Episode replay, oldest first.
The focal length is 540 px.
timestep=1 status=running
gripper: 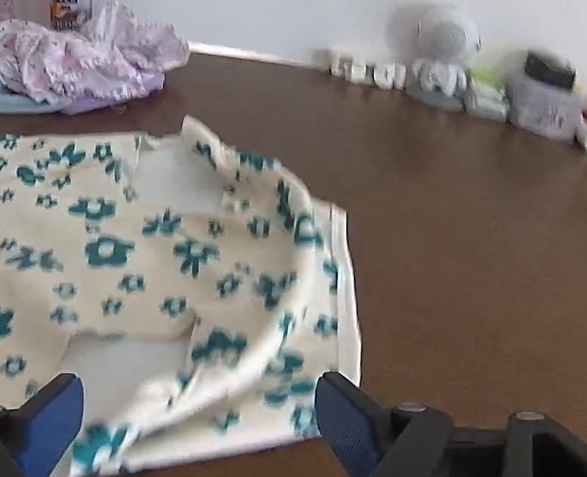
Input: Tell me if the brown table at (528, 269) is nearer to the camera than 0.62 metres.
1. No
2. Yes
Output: 2
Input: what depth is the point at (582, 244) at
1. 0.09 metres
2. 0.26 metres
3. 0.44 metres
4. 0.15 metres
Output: 3
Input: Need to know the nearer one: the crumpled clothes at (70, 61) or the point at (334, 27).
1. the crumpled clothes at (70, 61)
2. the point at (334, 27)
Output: 1
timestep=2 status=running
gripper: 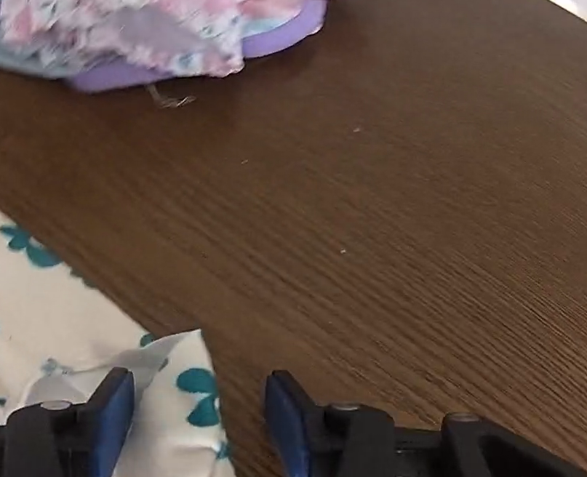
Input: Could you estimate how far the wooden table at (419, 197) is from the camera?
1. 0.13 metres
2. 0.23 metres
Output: 2
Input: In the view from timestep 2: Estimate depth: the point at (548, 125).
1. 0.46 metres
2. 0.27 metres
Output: 2
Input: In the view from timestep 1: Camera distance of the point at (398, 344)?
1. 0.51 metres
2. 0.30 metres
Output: 2
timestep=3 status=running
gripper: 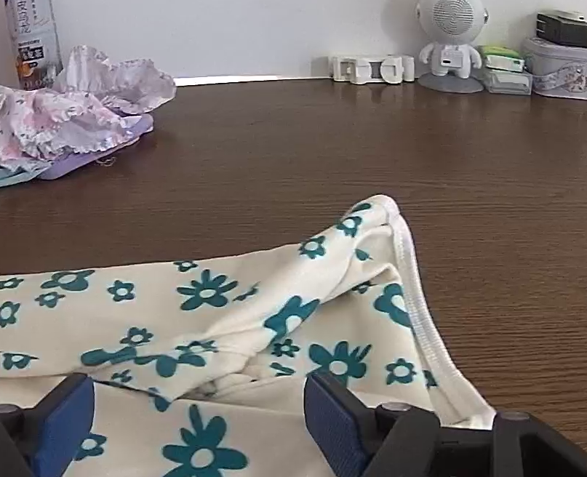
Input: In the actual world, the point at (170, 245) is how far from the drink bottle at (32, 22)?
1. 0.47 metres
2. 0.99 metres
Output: 1
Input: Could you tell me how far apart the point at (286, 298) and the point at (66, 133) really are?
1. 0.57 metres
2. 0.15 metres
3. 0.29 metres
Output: 3
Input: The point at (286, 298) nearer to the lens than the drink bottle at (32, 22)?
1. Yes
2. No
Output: 1
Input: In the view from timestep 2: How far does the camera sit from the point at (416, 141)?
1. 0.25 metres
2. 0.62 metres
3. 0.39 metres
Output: 1
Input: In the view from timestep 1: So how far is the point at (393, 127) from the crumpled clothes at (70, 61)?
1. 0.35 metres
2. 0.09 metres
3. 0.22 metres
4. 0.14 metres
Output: 1
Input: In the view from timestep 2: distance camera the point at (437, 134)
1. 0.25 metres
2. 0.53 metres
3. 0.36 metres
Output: 1
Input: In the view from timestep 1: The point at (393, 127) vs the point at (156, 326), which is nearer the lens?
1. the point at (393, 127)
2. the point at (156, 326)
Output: 2
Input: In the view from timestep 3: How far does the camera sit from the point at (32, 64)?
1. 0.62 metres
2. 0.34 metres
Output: 1
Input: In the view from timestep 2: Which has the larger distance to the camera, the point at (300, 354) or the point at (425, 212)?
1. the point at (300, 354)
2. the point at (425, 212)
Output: 2
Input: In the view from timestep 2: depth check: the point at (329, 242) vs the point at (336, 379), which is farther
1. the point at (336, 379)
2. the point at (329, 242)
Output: 2
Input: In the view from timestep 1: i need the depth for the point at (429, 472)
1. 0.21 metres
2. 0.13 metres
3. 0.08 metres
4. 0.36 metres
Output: 3
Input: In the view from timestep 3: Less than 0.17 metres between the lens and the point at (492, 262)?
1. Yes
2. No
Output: 2
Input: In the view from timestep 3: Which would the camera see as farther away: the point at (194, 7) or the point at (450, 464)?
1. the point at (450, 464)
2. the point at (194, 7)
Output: 2
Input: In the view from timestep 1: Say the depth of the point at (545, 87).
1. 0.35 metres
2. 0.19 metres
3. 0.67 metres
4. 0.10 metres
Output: 3
